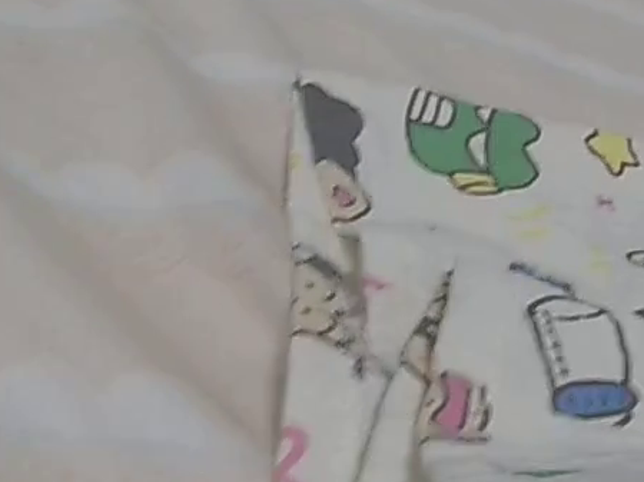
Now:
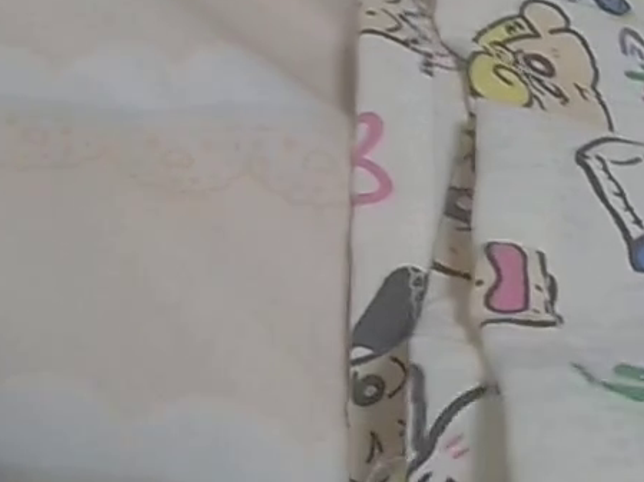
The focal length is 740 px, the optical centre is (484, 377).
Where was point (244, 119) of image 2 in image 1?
[164, 452]
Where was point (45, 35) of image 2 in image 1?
out of view
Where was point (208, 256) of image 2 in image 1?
out of view
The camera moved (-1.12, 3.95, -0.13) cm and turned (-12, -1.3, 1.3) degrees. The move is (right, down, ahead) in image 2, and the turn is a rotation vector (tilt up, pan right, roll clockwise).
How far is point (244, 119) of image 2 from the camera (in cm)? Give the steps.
Same point in image 1: (164, 452)
Lens distortion: too large to triangulate
Depth by eye ~ 14.2 cm
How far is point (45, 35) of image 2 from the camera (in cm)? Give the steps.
Same point in image 1: out of view, so can't triangulate
Depth by eye ~ 13.7 cm
